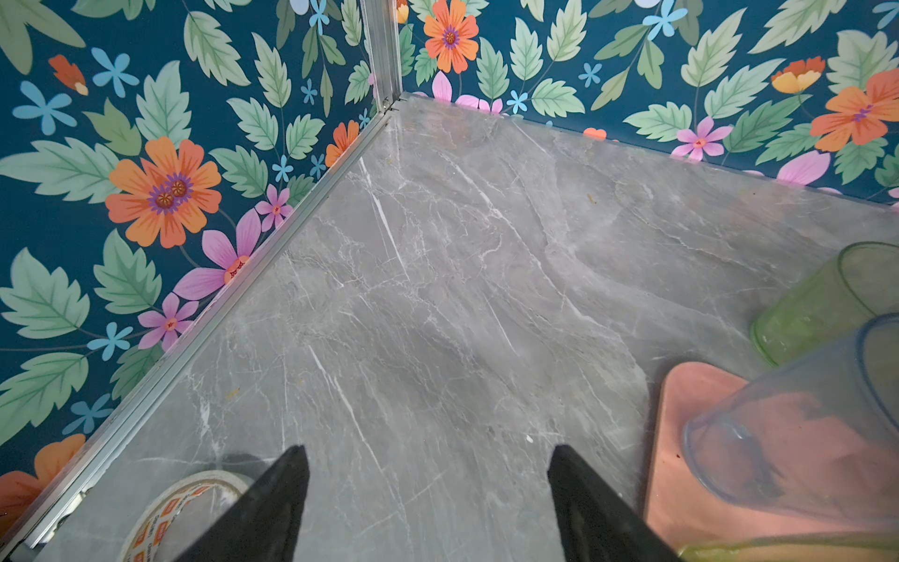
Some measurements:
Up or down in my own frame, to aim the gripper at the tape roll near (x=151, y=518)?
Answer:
Move down.
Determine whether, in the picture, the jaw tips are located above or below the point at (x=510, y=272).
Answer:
In the picture, the jaw tips are below the point at (x=510, y=272).
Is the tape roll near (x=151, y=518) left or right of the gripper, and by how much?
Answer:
7.3in to the left or so.
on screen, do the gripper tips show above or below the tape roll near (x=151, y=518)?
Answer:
The gripper tips appear above the tape roll near (x=151, y=518) in the picture.
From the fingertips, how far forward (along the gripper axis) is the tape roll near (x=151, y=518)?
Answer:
I'd say 2.5in.
